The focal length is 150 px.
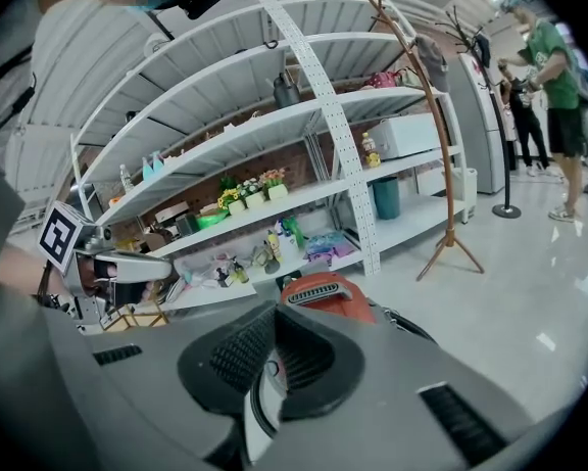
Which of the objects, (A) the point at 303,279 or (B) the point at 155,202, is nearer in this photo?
(A) the point at 303,279

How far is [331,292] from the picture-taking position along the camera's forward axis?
292 mm

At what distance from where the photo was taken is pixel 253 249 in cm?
145.8

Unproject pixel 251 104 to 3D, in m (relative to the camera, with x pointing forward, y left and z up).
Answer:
(1.011, 0.331, 1.086)

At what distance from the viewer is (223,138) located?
61.7 centimetres

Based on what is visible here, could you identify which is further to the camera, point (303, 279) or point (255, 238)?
point (255, 238)

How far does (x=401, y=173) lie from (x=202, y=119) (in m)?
1.921

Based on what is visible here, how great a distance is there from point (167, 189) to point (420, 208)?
209.3cm

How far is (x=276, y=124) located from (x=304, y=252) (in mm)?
821

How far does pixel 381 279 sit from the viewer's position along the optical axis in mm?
854

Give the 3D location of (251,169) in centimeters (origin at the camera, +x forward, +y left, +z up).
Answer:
(126.7, 37.0, 59.0)

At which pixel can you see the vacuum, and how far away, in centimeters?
(324, 297), 29.6 centimeters

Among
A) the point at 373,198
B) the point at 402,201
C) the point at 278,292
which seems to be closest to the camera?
the point at 278,292

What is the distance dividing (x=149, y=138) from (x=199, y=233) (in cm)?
90.3

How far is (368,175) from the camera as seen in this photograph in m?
0.736

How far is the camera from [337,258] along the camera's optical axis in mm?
890

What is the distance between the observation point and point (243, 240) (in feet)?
4.755

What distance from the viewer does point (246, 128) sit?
0.613 meters
